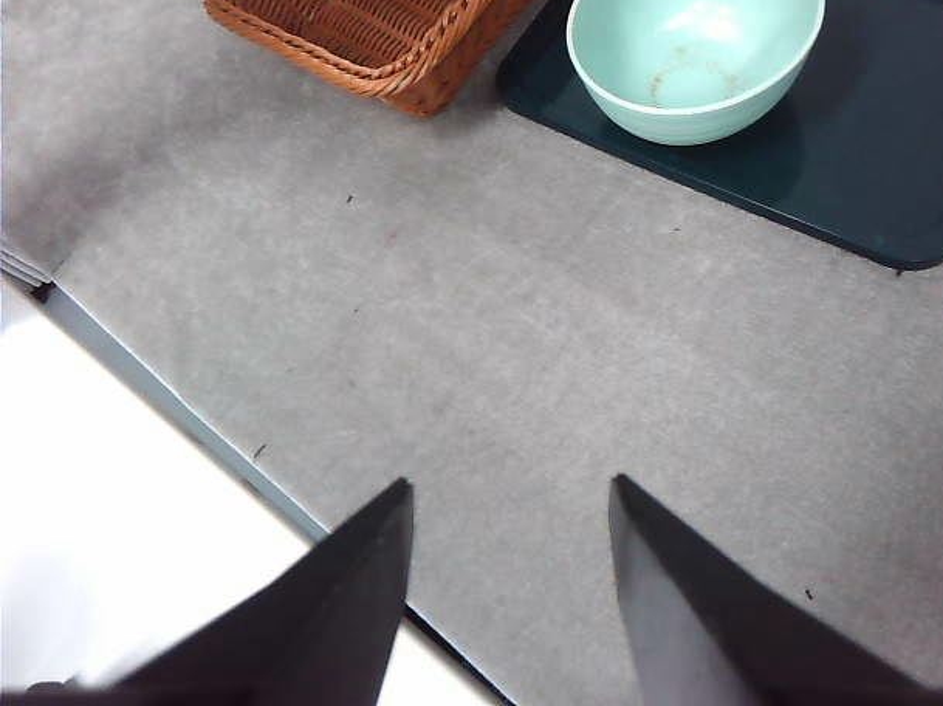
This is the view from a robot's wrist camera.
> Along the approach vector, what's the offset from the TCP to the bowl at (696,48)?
Approx. 31.6 centimetres
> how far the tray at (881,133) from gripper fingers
Approx. 31.8 centimetres
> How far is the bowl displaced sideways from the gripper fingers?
10.4 centimetres to the right
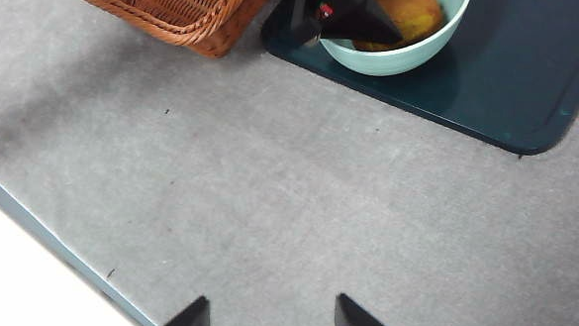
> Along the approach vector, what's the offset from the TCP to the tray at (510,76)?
Approx. 24.9 centimetres
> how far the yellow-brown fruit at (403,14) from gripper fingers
Approx. 29.0 centimetres
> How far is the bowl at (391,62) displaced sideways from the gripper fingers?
8.8 centimetres to the right
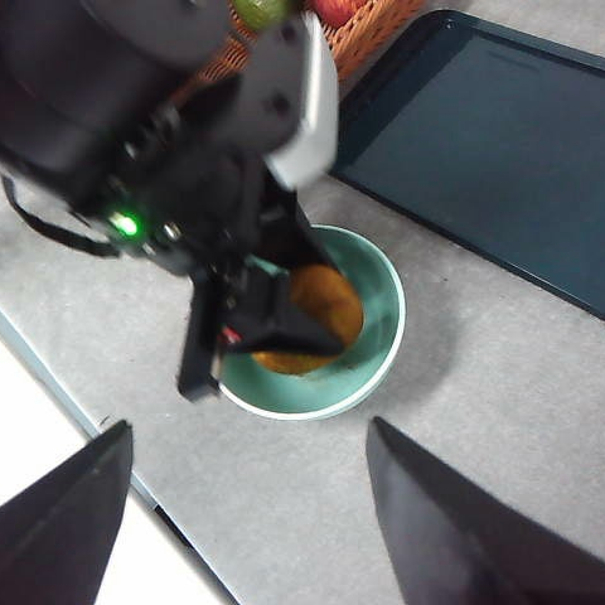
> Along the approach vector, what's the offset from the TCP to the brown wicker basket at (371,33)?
Approx. 36.0 centimetres
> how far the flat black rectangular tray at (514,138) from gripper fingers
Approx. 34.7 centimetres
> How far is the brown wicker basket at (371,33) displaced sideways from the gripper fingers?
9.1 centimetres to the right
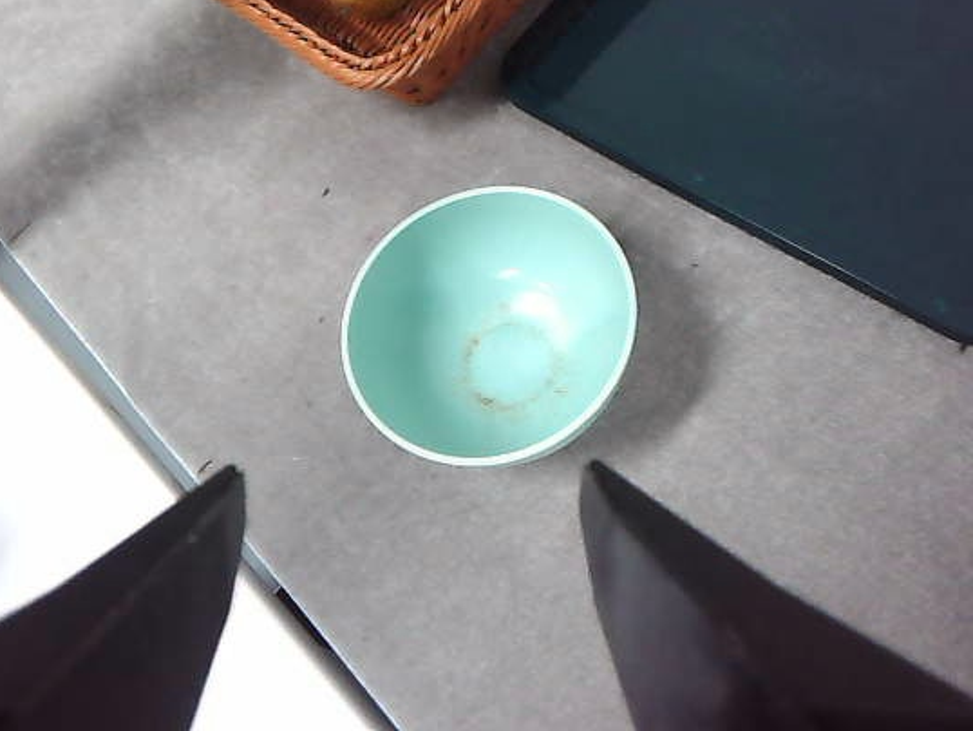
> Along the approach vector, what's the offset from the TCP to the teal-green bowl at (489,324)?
Approx. 24.6 centimetres
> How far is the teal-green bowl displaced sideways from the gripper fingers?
3.7 centimetres to the right
